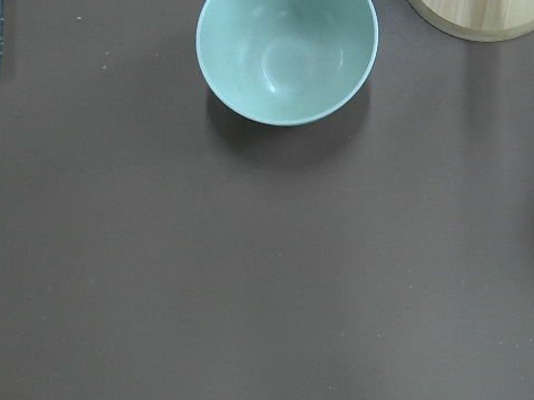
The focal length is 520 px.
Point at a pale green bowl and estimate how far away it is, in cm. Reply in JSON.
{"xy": [288, 32], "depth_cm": 43.1}
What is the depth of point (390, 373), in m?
0.394
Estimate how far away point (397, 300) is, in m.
0.402
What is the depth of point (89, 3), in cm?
46.1
